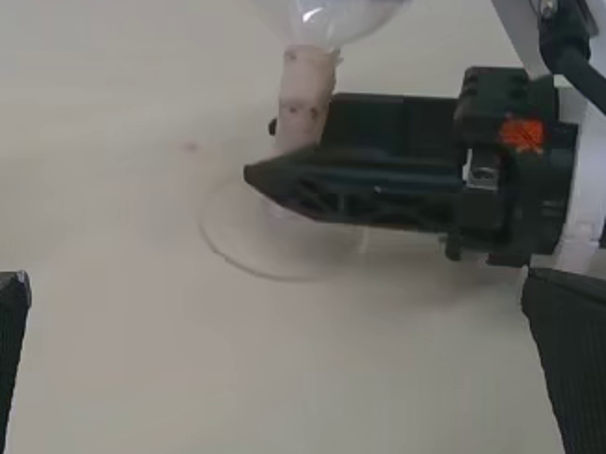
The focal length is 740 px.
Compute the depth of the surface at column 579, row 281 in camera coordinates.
It's roughly 9.8cm from the lens.

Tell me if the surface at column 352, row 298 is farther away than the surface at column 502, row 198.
Yes.

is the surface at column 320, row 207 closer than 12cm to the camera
No.

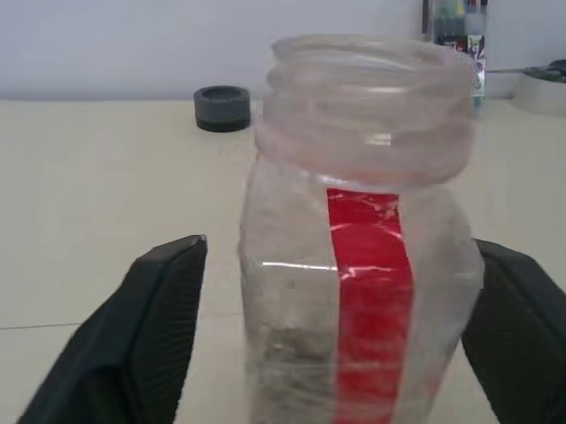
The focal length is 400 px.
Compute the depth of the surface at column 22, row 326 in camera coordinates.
It's roughly 20.9cm from the lens.

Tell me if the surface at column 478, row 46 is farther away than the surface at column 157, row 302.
Yes.

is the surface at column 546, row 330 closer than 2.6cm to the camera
No.

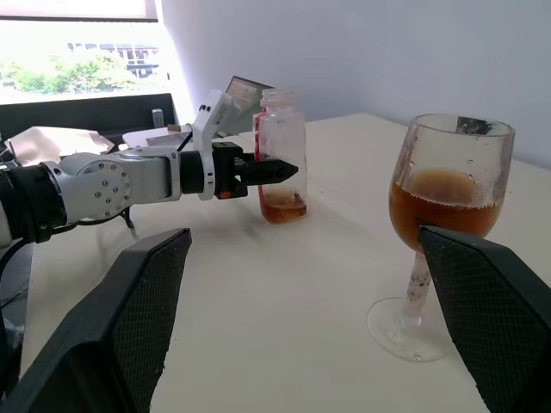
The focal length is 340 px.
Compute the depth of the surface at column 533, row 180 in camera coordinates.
It's roughly 52.8cm from the lens.

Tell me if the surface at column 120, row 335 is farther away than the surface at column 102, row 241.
No.

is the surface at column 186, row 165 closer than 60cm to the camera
Yes.

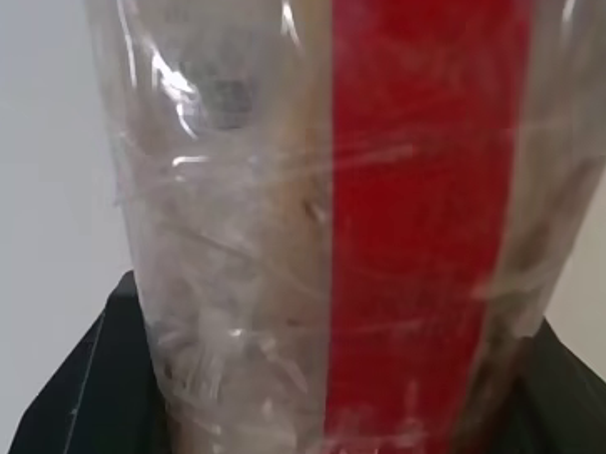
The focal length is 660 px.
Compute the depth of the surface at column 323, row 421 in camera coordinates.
It's roughly 6.3cm from the lens.

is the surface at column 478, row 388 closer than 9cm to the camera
Yes.

